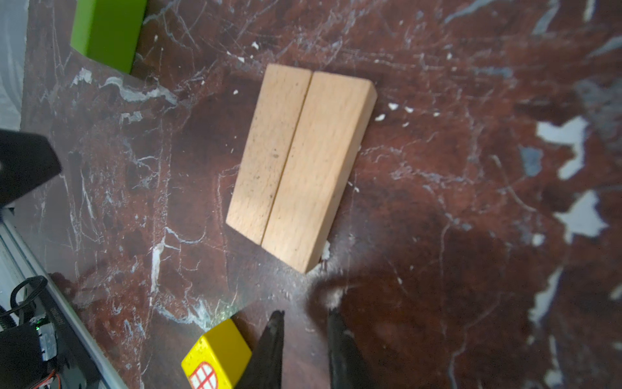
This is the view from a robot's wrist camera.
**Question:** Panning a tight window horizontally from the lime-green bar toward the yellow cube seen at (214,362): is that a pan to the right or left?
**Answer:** right

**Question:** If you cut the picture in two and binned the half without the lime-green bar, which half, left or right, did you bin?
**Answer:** right

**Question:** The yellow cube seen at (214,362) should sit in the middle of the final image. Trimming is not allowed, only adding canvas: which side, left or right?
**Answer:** left

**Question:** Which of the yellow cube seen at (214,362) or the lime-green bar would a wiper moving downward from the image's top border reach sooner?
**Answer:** the lime-green bar

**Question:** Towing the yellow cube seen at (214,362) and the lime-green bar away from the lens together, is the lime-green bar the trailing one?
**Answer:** no

